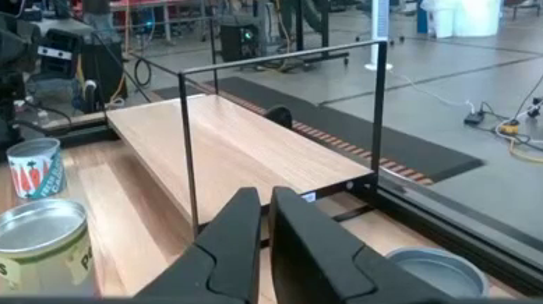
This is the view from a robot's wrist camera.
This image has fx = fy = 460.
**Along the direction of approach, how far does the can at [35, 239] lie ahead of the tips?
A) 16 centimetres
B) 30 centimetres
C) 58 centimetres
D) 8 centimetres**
A

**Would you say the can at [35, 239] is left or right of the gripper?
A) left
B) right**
A

